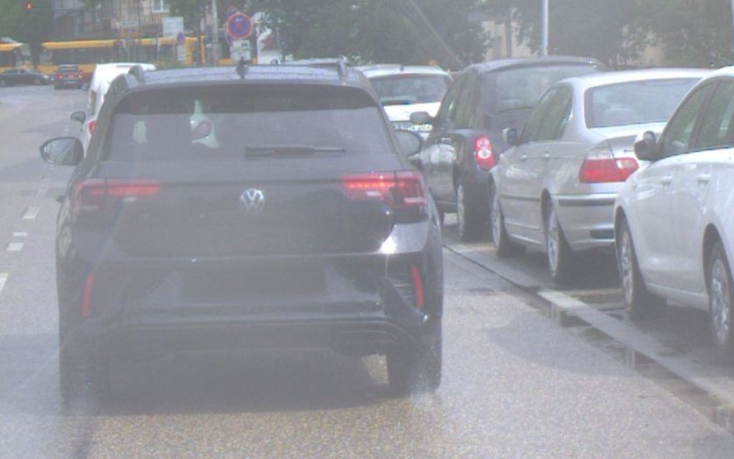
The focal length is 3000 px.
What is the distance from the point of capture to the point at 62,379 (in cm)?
1285

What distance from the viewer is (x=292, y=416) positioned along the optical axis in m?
13.1

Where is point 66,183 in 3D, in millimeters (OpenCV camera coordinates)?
(-1289, -192, 12861)

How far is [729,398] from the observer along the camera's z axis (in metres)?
14.0

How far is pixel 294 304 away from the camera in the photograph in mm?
12847

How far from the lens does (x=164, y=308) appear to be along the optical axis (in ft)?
41.3

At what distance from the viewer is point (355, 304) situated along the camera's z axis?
42.2ft

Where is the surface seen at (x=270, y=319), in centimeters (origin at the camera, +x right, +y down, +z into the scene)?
(-41, 38, 1286)

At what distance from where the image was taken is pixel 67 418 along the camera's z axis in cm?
1313

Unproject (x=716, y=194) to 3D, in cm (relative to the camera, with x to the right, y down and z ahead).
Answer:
(177, -18, 1523)

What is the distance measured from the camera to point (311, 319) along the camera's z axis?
1286 centimetres

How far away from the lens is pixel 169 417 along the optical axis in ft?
43.5
